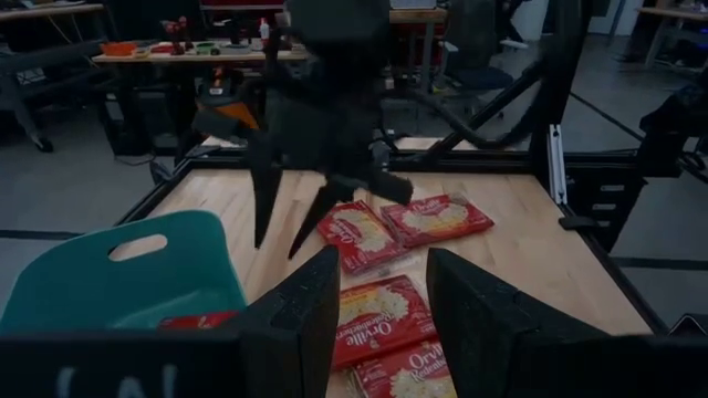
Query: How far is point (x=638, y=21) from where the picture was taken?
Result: 5086 millimeters
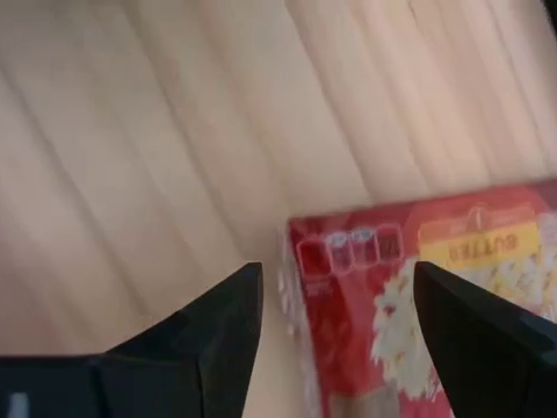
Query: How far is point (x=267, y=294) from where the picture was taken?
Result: 136 millimeters
